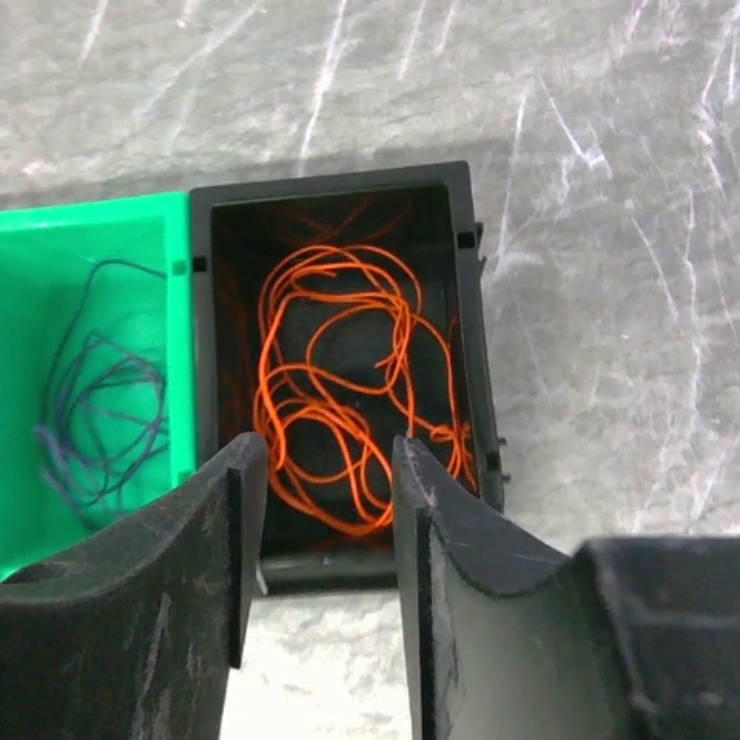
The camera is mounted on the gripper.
**Determine the left-right offset of the black bin at column 393, row 208 from the fingertips. (in centimeters)**
right: 2.3 cm

**What's the approach-axis offset to the black bin at column 393, row 208 from the fingertips (centimeters)?**
16.6 cm

